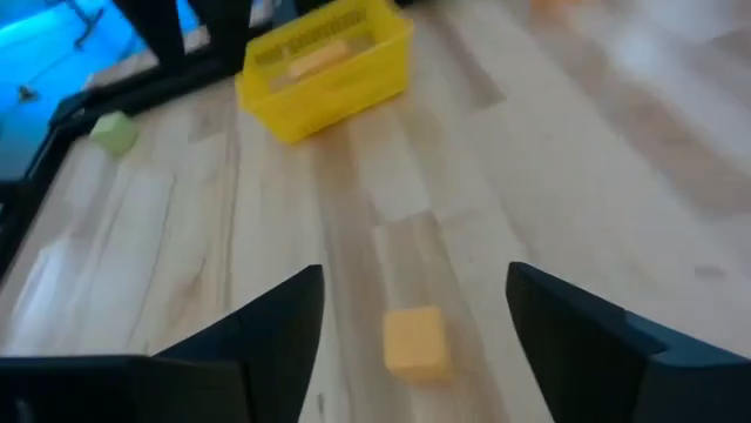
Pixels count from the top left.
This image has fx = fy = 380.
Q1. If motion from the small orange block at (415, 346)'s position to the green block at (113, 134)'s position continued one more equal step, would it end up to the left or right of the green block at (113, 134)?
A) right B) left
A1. B

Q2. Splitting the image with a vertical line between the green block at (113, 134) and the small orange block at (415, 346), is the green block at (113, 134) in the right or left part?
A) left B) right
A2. A

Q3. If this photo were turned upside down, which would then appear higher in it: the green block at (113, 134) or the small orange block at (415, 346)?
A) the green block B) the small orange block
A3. B

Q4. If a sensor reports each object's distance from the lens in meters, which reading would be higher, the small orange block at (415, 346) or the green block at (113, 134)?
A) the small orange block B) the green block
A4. B

